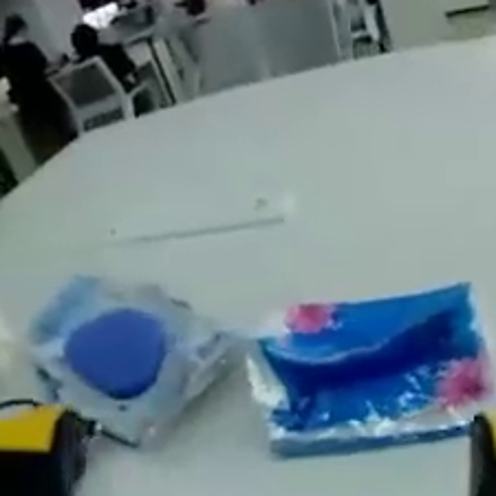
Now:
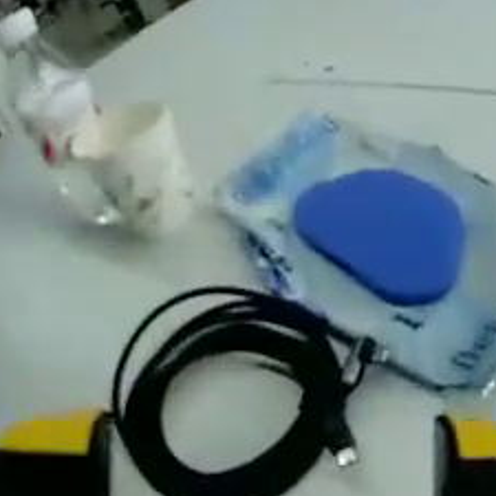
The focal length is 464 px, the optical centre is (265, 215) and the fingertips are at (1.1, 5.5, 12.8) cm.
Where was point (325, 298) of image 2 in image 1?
[78, 401]
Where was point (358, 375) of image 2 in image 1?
[86, 444]
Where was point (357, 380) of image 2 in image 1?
[86, 445]
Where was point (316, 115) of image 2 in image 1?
[83, 276]
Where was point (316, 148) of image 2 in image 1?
[80, 300]
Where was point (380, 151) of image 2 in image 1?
[119, 295]
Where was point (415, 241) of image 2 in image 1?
[130, 354]
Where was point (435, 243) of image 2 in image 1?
[143, 353]
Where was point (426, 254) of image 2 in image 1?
[136, 362]
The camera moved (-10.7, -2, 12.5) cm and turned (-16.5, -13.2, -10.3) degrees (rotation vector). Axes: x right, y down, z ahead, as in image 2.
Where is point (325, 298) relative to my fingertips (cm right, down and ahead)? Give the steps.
Same point in image 1: (78, 401)
Lens distortion: too large to triangulate
Depth by eye: about 22.7 cm
Right of the camera: about 3.0 cm
Down from the camera: about 4.2 cm
From the fingertips = (right, down, depth) - fingertips = (3.0, 4.2, 22.7) - (1.1, 5.5, 12.8) = (1.9, -1.3, 9.9) cm
Would closing now pinch that exact spot? no
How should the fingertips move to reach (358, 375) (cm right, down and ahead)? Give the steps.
Same point in image 1: (86, 444)
Lens distortion: too large to triangulate
Depth by eye: about 18.5 cm
Right of the camera: about 3.9 cm
Down from the camera: about 6.8 cm
From the fingertips = (right, down, depth) - fingertips = (3.9, 6.8, 18.5) - (1.1, 5.5, 12.8) = (2.8, 1.3, 5.7) cm
Would closing now pinch that exact spot? no
